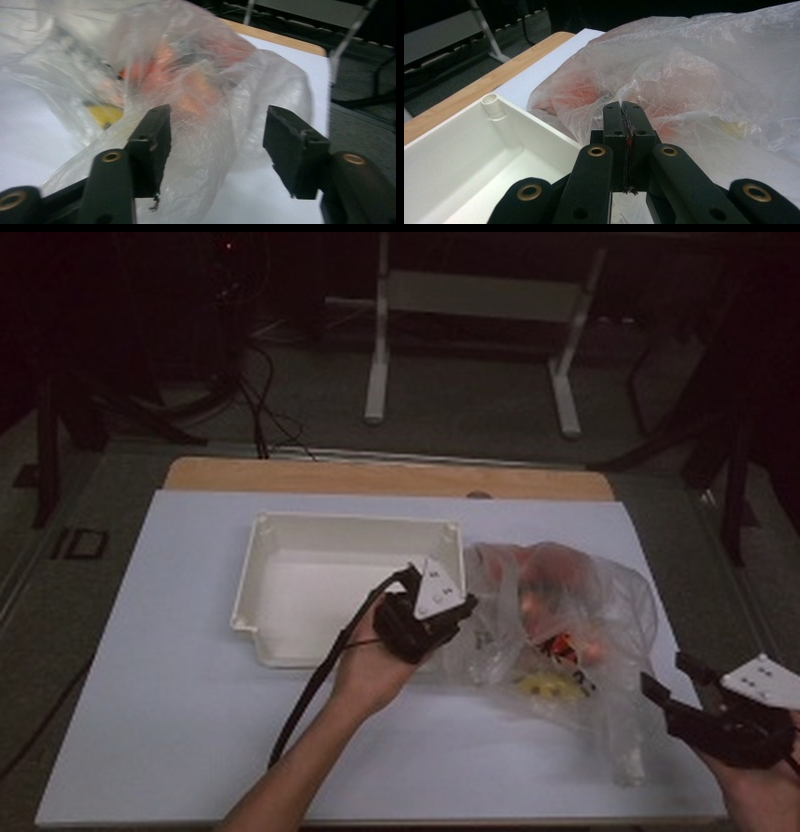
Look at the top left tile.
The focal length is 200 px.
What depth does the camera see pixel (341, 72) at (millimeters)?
Along the camera's viewing axis, pixel (341, 72) is 1474 millimeters out.
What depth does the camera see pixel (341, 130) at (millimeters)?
Along the camera's viewing axis, pixel (341, 130) is 1105 millimeters out.
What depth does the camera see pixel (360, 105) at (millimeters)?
Along the camera's viewing axis, pixel (360, 105) is 1160 millimeters out.
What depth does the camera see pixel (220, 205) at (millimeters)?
Along the camera's viewing axis, pixel (220, 205) is 211 millimeters out.
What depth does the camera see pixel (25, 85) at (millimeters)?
Along the camera's viewing axis, pixel (25, 85) is 306 millimeters out.
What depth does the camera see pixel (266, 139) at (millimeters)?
Along the camera's viewing axis, pixel (266, 139) is 100 millimeters out.
